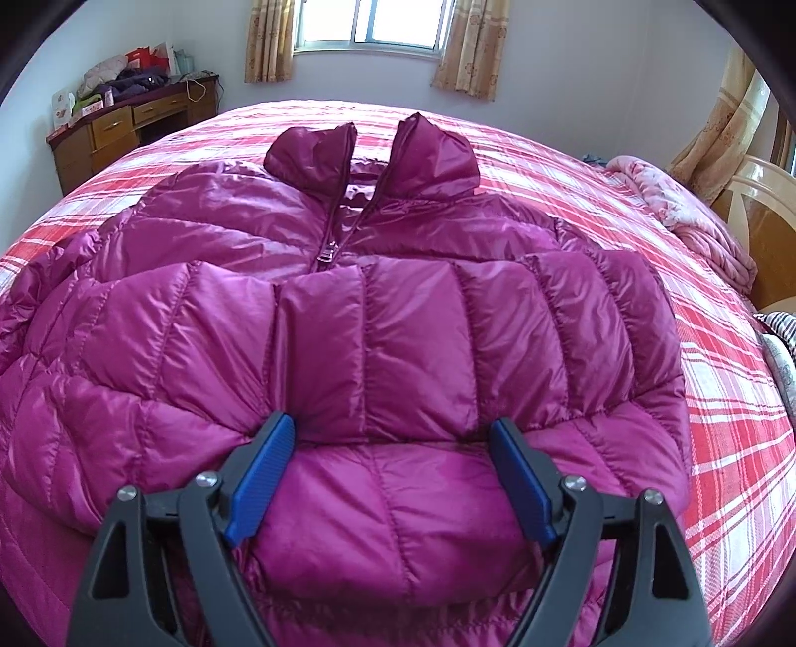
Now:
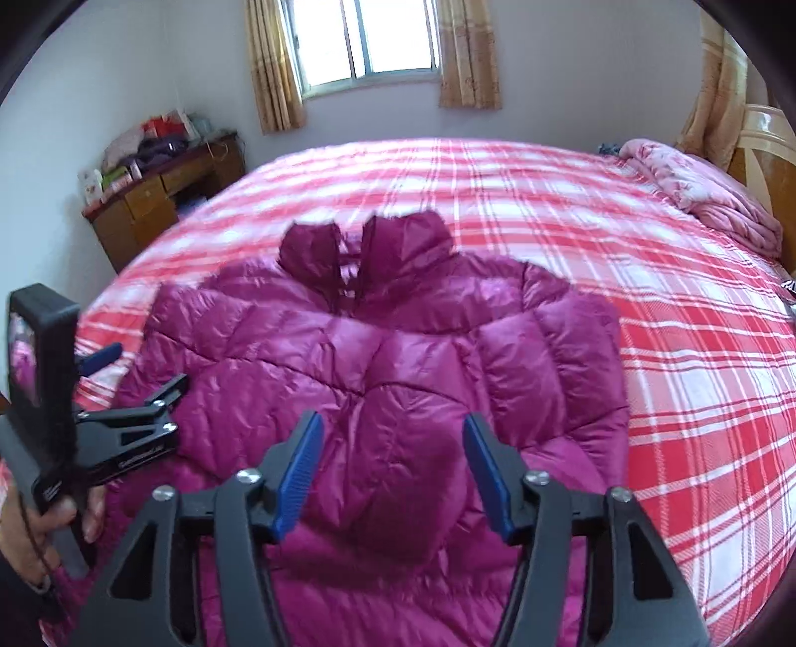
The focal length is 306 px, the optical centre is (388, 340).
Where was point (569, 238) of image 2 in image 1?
[578, 217]
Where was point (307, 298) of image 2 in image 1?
[300, 202]
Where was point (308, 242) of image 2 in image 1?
[311, 144]
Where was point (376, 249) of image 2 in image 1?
[411, 153]
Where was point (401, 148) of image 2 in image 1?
[392, 110]
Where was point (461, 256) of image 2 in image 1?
[491, 195]
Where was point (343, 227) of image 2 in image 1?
hidden
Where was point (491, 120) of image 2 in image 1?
[480, 109]
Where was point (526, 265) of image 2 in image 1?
[556, 221]
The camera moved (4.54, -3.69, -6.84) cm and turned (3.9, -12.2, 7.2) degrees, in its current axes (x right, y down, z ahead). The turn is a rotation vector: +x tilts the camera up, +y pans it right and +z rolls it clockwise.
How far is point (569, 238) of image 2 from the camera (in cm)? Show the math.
In image 1: (578, 217)
Lens distortion: too large to triangulate
Depth ≈ 34.1 cm
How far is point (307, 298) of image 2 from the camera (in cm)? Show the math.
In image 1: (300, 202)
Lens distortion: too large to triangulate
Depth ≈ 27.1 cm
